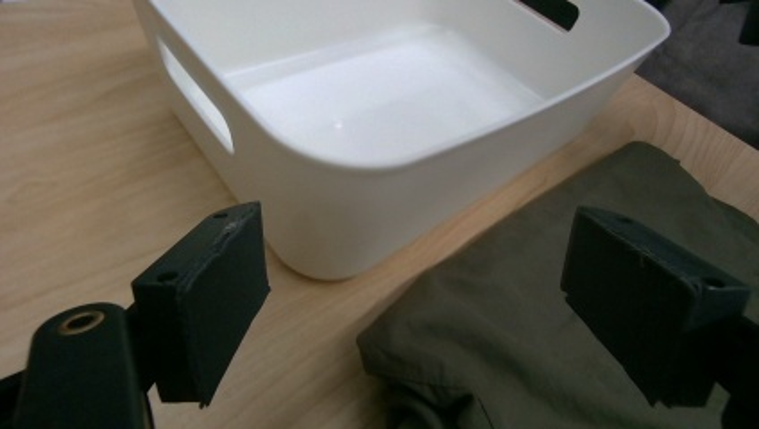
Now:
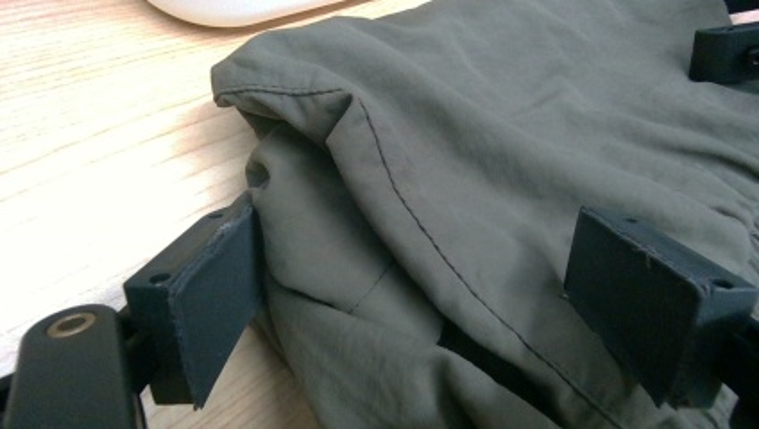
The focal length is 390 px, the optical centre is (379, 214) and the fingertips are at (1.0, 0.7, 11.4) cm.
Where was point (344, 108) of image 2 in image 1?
[467, 402]
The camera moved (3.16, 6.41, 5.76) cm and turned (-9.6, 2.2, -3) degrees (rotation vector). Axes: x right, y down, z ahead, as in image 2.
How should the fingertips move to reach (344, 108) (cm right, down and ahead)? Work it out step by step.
Match in image 1: (467, 402)
Lens distortion: small
Without the rotation = (467, 402) rotated by (9.6, -2.2, 3) degrees = (439, 329)
Parallax in y = 329 - 108 = 221 px
Pixels from centre = 329 - 214 = 115 px
Depth = (focal length × move down - pixels from centre × move ahead) / parallax = (390 × 6.41 - 115 × 5.76) / 221 = (2499.9 - 662.4) / 221 = 1837.5 / 221 = 8.3 cm
Right of the camera = (x - centre x) × depth / focal length = (344 - 379) × 8.3 / 390 = -0.7 cm
Down from the camera = (y - centre y) × depth / focal length = (108 - 214) × 8.3 / 390 = -2.3 cm
Offset = (right, down, depth) - fingertips = (-0.7, -2.3, 8.3) - (1.0, 0.7, 11.4) = (-1.7, -3.0, -3.1) cm
Between the fingers? no
